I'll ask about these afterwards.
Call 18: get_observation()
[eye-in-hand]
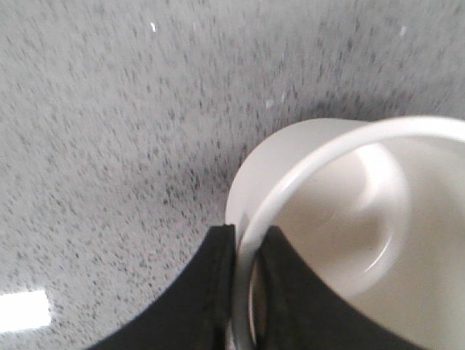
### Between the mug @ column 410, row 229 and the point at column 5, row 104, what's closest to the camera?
mug @ column 410, row 229

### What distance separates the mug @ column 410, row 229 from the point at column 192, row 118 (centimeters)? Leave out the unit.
12.9

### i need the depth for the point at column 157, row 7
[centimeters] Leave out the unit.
23.8

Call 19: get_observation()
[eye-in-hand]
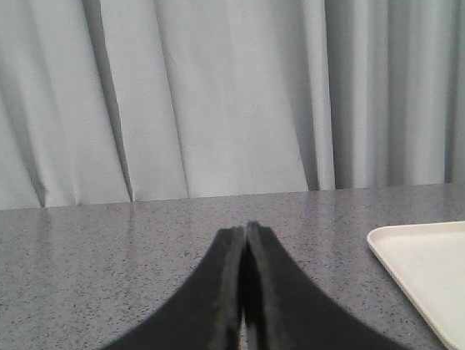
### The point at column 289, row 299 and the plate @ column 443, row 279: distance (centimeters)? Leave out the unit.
32.6

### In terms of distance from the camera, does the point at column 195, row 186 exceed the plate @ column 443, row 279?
Yes

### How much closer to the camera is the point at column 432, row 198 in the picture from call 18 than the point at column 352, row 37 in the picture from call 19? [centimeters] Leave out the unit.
44.4

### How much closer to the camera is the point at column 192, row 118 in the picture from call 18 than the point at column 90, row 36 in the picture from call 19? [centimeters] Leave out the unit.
37.1

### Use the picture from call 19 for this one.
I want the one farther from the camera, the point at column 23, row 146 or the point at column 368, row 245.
point at column 23, row 146

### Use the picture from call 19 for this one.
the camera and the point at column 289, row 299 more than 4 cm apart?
Yes

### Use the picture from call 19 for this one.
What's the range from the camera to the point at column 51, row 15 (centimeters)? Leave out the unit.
58.2

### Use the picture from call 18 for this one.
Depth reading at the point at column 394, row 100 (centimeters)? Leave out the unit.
21.6

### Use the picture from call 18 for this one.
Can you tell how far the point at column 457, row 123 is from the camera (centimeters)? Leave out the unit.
10.1

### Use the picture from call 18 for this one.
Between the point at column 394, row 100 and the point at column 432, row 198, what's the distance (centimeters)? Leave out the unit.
6.9

